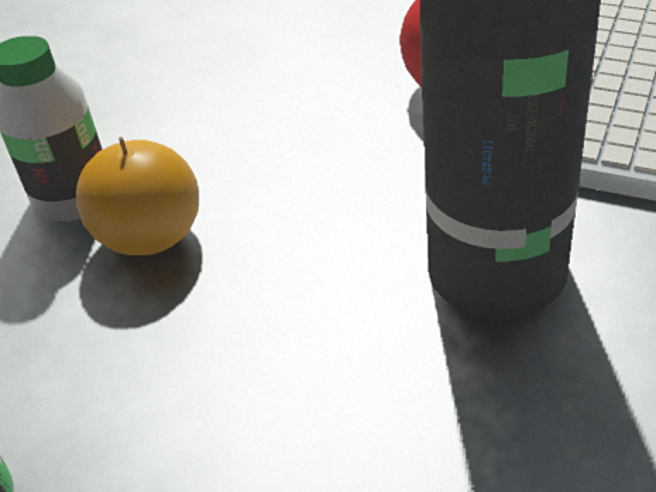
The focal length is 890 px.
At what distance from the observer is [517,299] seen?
1.439ft

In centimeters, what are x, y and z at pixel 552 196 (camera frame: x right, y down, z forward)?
(10.2, -2.3, 39.9)

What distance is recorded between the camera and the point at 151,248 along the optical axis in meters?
0.487

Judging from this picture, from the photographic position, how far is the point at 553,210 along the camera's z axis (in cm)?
40.6

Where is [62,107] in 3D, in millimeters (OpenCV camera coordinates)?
(-141, -74, 497)

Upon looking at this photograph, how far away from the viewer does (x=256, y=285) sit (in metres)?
0.483

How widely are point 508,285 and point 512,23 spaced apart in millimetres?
142

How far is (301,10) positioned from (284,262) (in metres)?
0.287

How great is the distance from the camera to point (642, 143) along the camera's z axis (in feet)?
1.691

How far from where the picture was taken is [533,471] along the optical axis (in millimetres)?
380

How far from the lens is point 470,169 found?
1.281 ft

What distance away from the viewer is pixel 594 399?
1.326 feet

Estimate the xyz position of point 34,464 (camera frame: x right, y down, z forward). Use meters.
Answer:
(-0.129, 0.097, 0.413)

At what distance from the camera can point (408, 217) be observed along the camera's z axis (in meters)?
0.512
